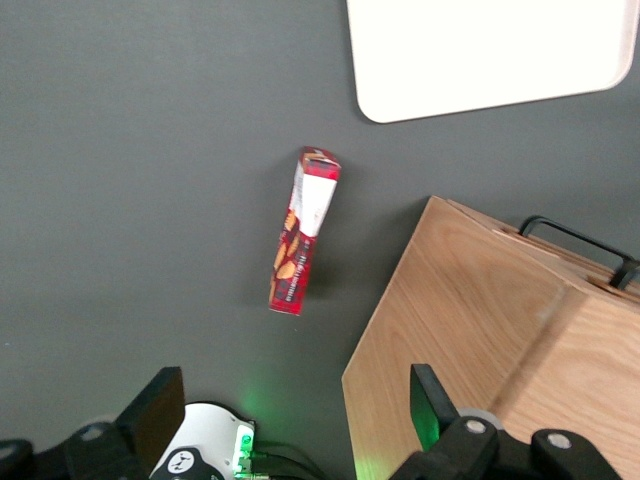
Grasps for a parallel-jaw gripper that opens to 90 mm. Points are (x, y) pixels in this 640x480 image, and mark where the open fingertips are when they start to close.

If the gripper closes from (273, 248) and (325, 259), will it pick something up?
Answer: Yes

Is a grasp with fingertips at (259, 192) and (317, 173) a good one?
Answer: No

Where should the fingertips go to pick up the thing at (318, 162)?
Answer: [[276, 243], [332, 227]]

